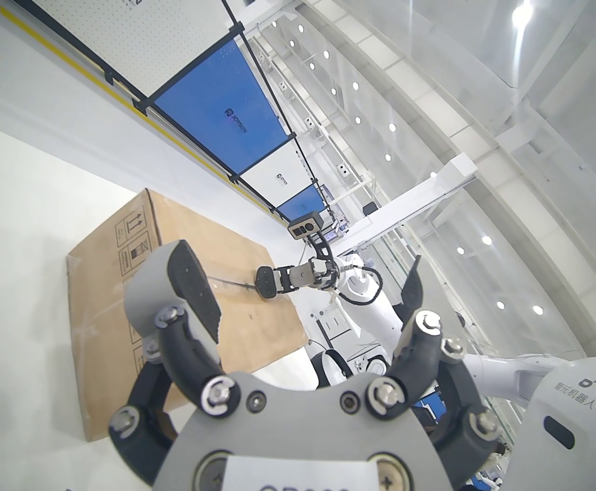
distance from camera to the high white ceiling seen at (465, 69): 6.692 m.
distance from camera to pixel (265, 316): 0.353 m.
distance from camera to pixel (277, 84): 8.102 m.
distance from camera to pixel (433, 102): 7.177 m.
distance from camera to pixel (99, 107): 1.441 m.
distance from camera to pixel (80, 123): 1.213 m.
